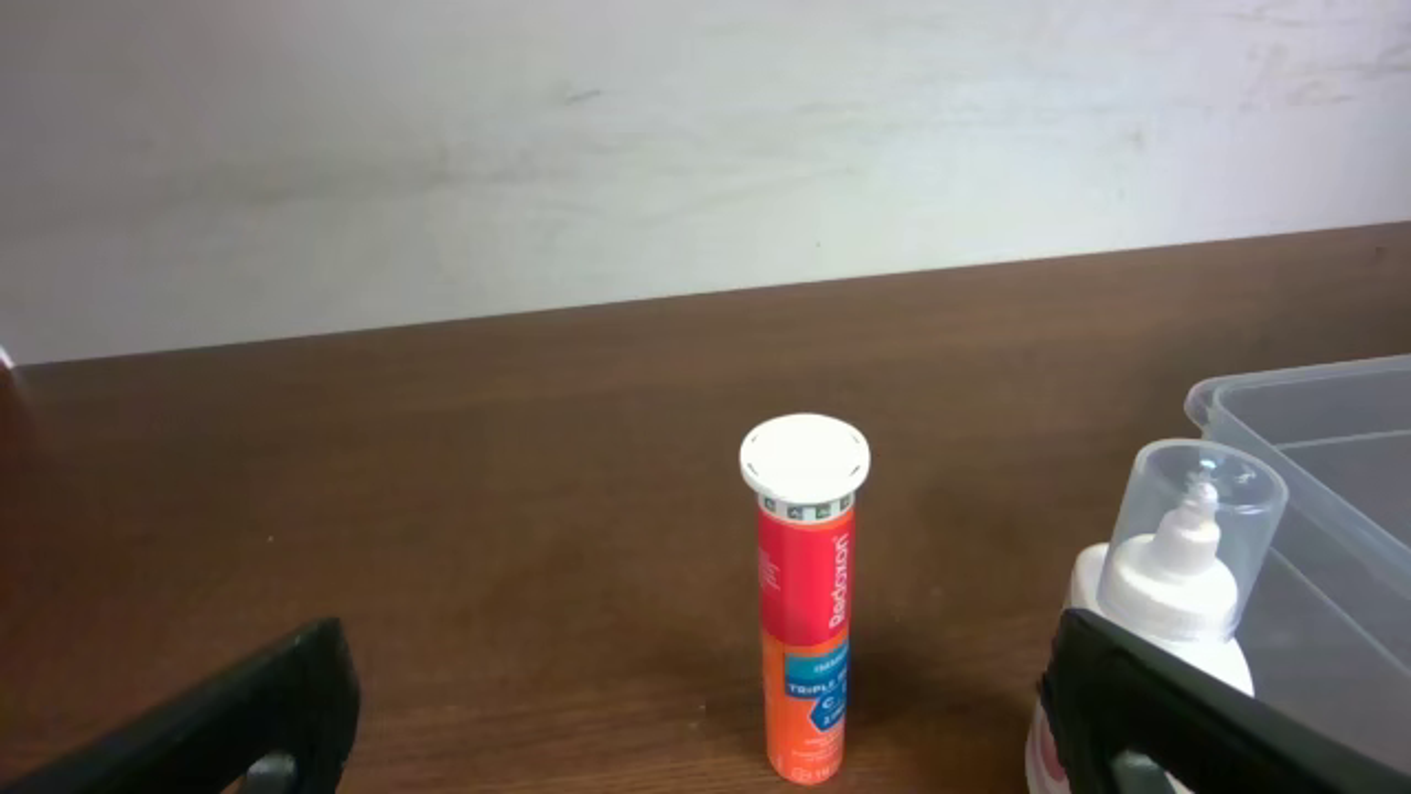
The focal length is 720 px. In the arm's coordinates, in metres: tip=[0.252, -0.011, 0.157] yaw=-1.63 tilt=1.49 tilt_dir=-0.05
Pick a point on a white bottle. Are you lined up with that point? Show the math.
White bottle: pixel (1162, 581)
Spot straight below the gripper: below the picture
Gap right in the picture ~ 0.115 m
Gap up in the picture ~ 0.072 m
Picture right, in the arm's axes = (cos(yaw), sin(yaw)) = (cos(-1.63), sin(-1.63)) = (-0.059, -0.998)
Picture up, in the arm's axes = (-sin(yaw), cos(yaw)) = (0.998, -0.059)
Move = gap right * picture right + gap up * picture up = 0.115 * (-0.059, -0.998) + 0.072 * (0.998, -0.059) = (0.065, -0.119) m
Goal = tip + move = (0.252, -0.011) + (0.065, -0.119) = (0.317, -0.130) m
Length of the move = sqrt(0.065**2 + (-0.119)**2) = 0.136 m
Lined up (within 0.02 m)? 0.136 >= 0.02, so no
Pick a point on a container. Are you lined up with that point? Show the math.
Container: pixel (1315, 417)
Spot straight below the gripper: below the picture
Gap right in the picture ~ 0.223 m
Gap up in the picture ~ 0.161 m
Picture right, in the arm's axes = (cos(yaw), sin(yaw)) = (cos(-1.63), sin(-1.63)) = (-0.059, -0.998)
Picture up, in the arm's axes = (-sin(yaw), cos(yaw)) = (0.998, -0.059)
Move = gap right * picture right + gap up * picture up = 0.223 * (-0.059, -0.998) + 0.161 * (0.998, -0.059) = (0.148, -0.232) m
Goal = tip + move = (0.252, -0.011) + (0.148, -0.232) = (0.400, -0.243) m
Length of the move = sqrt(0.148**2 + (-0.232)**2) = 0.275 m
Lined up (within 0.02 m)? 0.275 >= 0.02, so no
